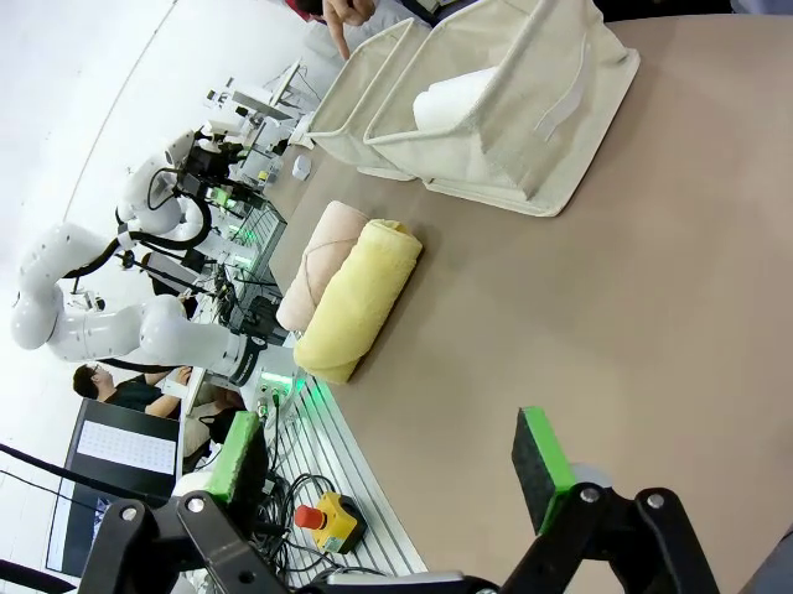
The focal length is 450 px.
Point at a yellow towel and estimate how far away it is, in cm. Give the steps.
Position in the image: (354, 305)
Endpoints: (316, 377), (400, 222)
Apparent size = sqrt((400 - 316)^2 + (377 - 222)^2) = 176 px
Real size ≈ 22.7 cm
Depth = focal length * real size / apparent size = 450 * 22.7 / 176 = 58.0 cm
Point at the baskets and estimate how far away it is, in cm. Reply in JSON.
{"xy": [522, 111], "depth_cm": 34.2}
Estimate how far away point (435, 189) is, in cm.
59.4
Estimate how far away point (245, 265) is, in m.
2.03
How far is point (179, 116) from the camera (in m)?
4.02
